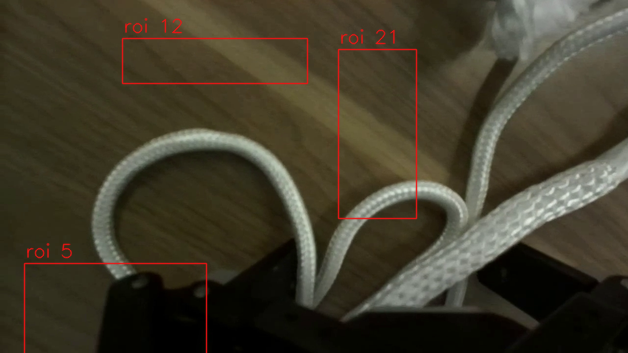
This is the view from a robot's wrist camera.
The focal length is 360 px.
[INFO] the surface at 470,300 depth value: 15.4 cm
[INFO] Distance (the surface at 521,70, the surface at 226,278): 12.2 cm
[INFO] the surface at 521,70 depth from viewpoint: 12.4 cm
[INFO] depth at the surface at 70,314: 14.2 cm
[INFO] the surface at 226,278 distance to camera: 11.5 cm
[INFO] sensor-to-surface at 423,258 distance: 13.9 cm
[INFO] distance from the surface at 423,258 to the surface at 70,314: 14.0 cm
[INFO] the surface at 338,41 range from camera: 11.7 cm
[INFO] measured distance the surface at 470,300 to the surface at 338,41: 12.0 cm
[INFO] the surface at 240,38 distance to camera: 11.5 cm
